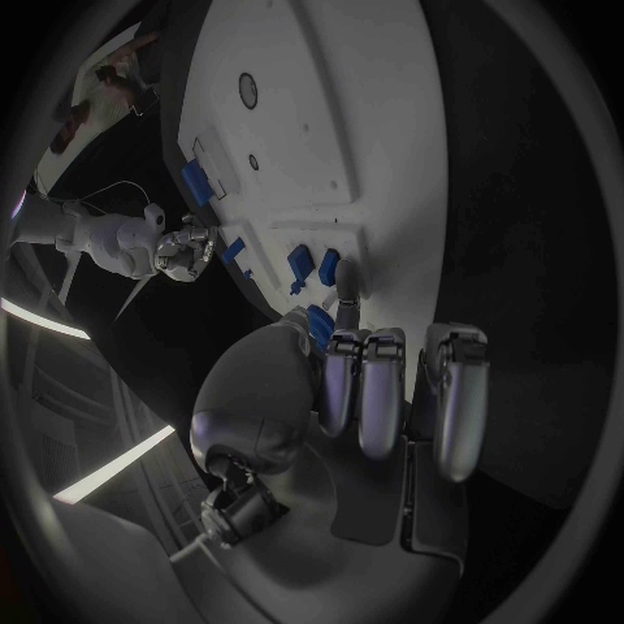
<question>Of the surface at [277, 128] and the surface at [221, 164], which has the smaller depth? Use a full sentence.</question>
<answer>Depth-wise, of the surface at [277, 128] and the surface at [221, 164], the nearer is the surface at [277, 128].</answer>
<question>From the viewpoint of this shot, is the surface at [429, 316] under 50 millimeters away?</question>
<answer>no</answer>
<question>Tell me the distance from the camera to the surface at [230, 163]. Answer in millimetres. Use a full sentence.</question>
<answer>The picture puts the surface at [230, 163] at a depth of 149 millimeters.</answer>
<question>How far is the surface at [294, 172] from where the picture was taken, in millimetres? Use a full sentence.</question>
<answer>Seen from the camera, the surface at [294, 172] lies at a depth of 99 millimeters.</answer>
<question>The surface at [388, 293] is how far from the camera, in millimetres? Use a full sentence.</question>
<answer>From the viewpoint of this photo, the surface at [388, 293] is 121 millimeters away.</answer>
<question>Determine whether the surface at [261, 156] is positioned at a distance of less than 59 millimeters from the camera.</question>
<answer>no</answer>
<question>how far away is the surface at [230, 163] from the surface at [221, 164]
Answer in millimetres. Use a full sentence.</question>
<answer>A straight line from the surface at [221, 164] to the surface at [230, 163] would be 10 millimeters long.</answer>
